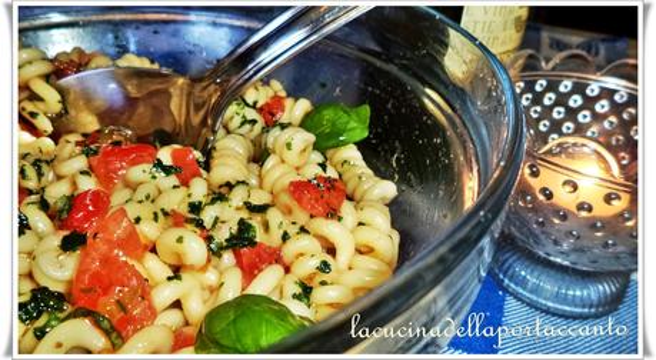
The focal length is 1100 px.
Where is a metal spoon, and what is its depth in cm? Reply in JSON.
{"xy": [183, 95], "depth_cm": 45.3}
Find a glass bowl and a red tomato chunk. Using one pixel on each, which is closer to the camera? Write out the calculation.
Glass bowl: pixel (405, 140), depth ≈ 44.2 cm
Red tomato chunk: pixel (112, 287), depth ≈ 36.7 cm
Compare the depths: 36.7 < 44.2
Answer: red tomato chunk
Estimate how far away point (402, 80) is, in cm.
45.2
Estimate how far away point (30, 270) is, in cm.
38.4
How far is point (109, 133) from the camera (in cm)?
45.1
